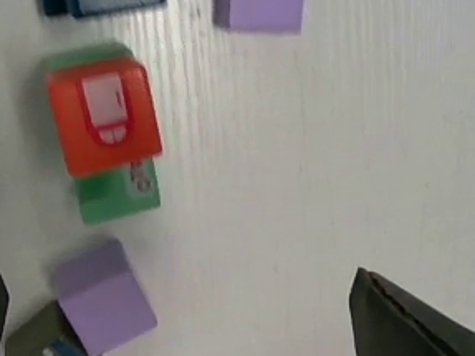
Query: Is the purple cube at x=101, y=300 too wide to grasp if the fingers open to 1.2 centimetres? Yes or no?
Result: Yes
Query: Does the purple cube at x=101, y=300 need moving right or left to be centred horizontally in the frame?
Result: Right
